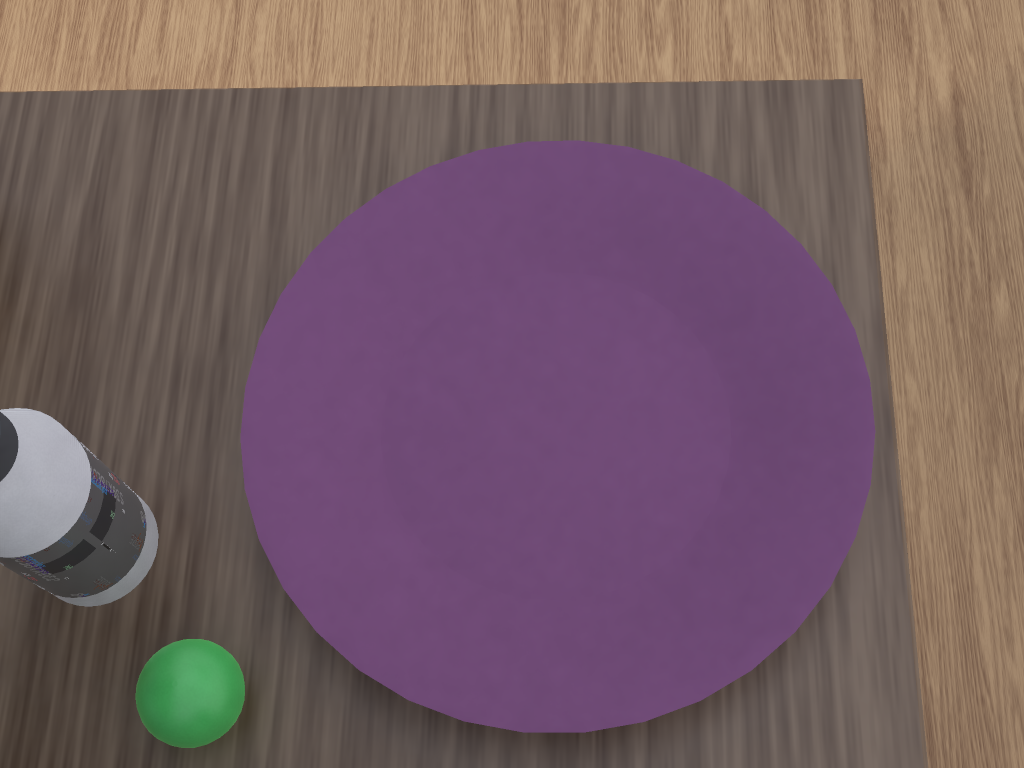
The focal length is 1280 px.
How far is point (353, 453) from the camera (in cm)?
51.1
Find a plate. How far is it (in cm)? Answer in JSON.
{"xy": [557, 436], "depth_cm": 51.2}
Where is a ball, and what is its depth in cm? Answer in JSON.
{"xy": [190, 693], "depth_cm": 44.8}
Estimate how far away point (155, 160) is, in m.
0.579
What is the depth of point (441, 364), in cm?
52.8
